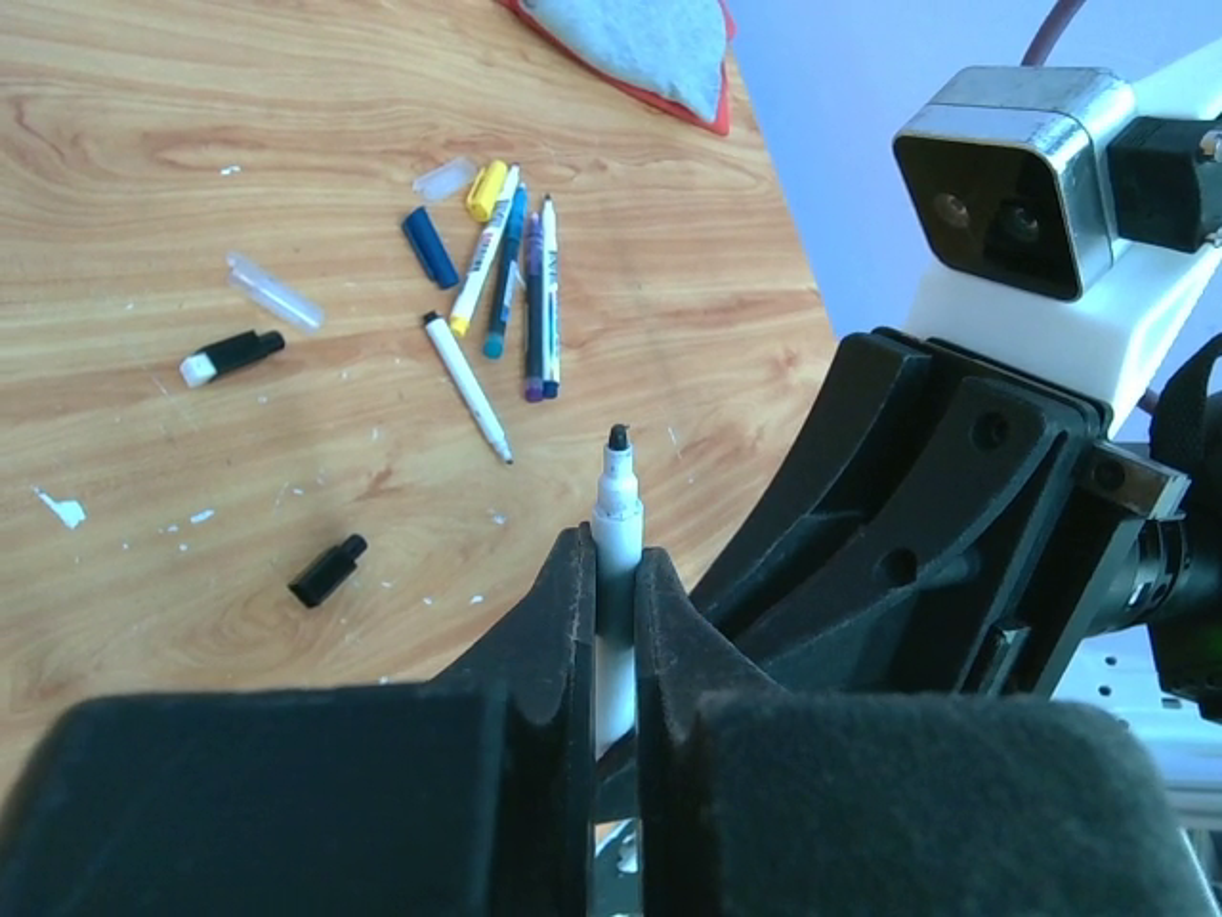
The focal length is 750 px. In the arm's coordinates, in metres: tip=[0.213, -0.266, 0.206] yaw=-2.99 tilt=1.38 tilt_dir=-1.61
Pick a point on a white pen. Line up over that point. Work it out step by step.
White pen: pixel (613, 503)
Going straight down, the gripper lands at: (252, 663)
Error right in the image ≈ -0.020 m, after correcting for the viewing angle (in raw pixels, the point is right of the landing spot)
Error up in the image ≈ 0.001 m
Image right, in the arm's axes = (cos(yaw), sin(yaw)) = (cos(-2.99), sin(-2.99)) = (-0.989, -0.151)
Image up, in the arm's axes = (-sin(yaw), cos(yaw)) = (0.151, -0.989)
Move = error right × image right + error up × image up = -0.020 × (-0.989, -0.151) + 0.001 × (0.151, -0.989) = (0.020, 0.002) m
New position = tip + move = (0.213, -0.266) + (0.020, 0.002) = (0.233, -0.264) m
Length of the move = √(0.020² + 0.002²) = 0.02010 m
Lined up already (within 0.02 m)? 0.02010 ≥ 0.02, so no
